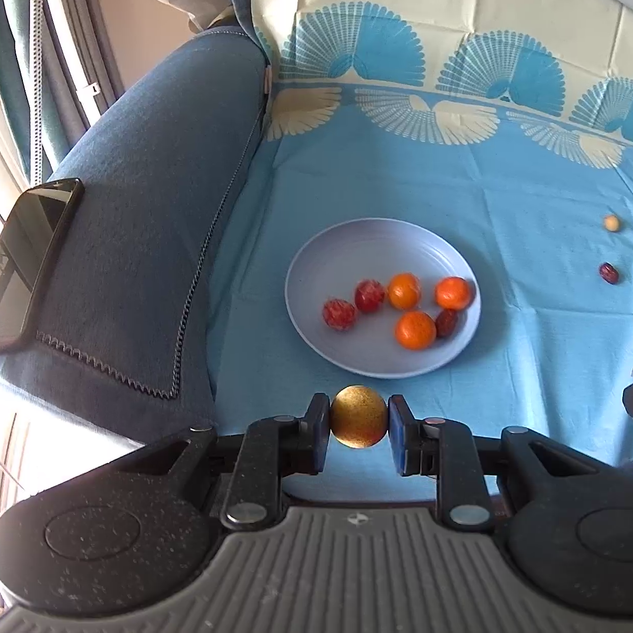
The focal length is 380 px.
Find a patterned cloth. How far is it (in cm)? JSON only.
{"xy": [474, 185], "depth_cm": 52.5}
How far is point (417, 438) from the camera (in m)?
0.106
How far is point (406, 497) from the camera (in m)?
0.300
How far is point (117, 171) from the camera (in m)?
0.280
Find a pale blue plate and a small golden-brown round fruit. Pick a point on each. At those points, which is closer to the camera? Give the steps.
Pale blue plate: pixel (367, 241), depth ≈ 43.2 cm
Small golden-brown round fruit: pixel (359, 415), depth ≈ 13.2 cm
Depths: 13.2 < 43.2
Closer: small golden-brown round fruit
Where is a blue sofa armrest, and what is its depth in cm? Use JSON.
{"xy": [133, 216], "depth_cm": 27.5}
